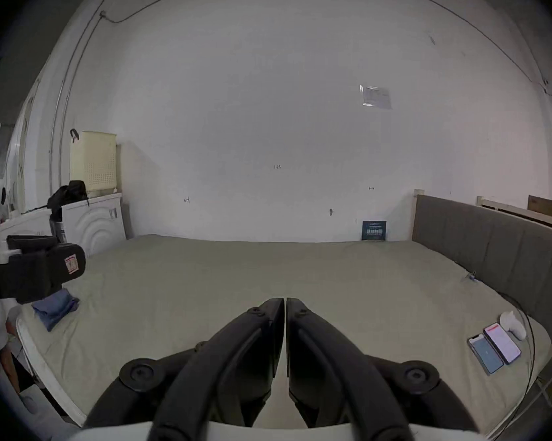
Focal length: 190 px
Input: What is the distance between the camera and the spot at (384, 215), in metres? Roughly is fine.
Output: Approximately 1.11 m.
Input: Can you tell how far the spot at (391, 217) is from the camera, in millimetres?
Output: Around 1108 mm.
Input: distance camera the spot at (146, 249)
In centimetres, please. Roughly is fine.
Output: Approximately 97 cm.
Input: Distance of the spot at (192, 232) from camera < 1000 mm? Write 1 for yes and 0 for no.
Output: 0
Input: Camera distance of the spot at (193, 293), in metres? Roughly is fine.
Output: 0.59 m, roughly.
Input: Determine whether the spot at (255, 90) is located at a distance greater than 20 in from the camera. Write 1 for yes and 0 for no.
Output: 1
